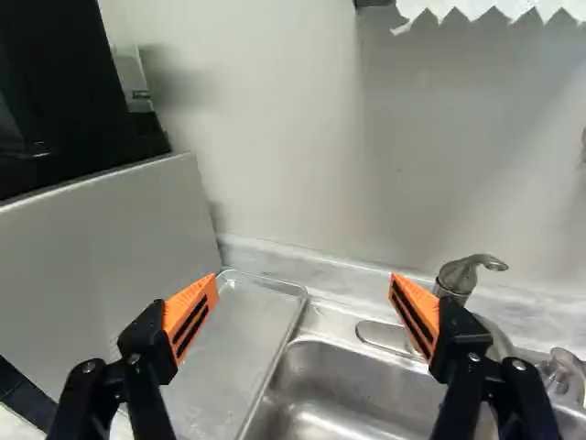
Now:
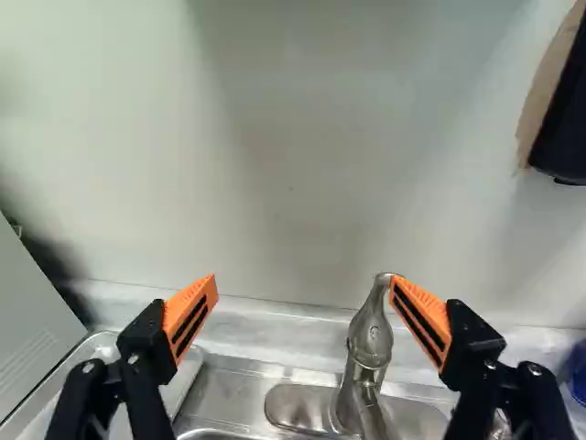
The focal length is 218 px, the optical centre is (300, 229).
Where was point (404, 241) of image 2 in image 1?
[485, 215]
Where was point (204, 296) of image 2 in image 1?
on the gripper
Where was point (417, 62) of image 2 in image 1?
[513, 87]
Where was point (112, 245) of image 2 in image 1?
[253, 206]
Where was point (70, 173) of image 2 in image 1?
[242, 153]
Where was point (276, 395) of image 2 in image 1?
[364, 326]
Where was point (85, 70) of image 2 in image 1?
[278, 85]
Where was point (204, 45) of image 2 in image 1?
[365, 73]
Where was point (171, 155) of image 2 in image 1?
[320, 143]
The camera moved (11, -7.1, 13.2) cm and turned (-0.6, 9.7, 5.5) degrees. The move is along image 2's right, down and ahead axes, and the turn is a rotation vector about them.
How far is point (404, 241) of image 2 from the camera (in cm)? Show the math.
Match in image 1: (485, 215)
Lens distortion: small
With the camera's turn undone = (485, 215) rotated by (0.6, -9.7, -5.5) degrees = (427, 200)
Disparity in y = 200 − 241 = -41 px
Pixels from centre = 200 − 229 = -29 px
Depth = (focal length × move down − pixels from centre × move ahead) / disparity = (218 × (-7.1) − (-29) × 13.2) / (-41) = (-1547.8 − (-382.8)) / (-41) = -1165 / (-41) = 28.4 cm
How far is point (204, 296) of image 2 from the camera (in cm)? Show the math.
Match in image 1: it moves with the camera, so can't triangulate
Depth by eye ≈ 16.0 cm
